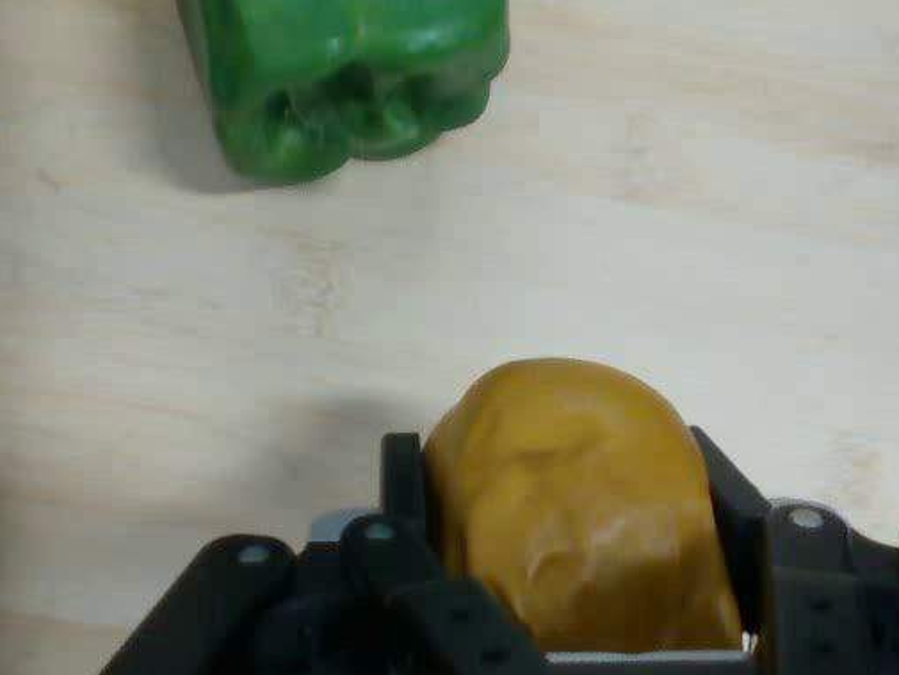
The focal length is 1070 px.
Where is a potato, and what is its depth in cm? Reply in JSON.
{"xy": [584, 503], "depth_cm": 15.4}
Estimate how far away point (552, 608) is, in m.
0.148
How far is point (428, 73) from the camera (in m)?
0.209
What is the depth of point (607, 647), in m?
0.147
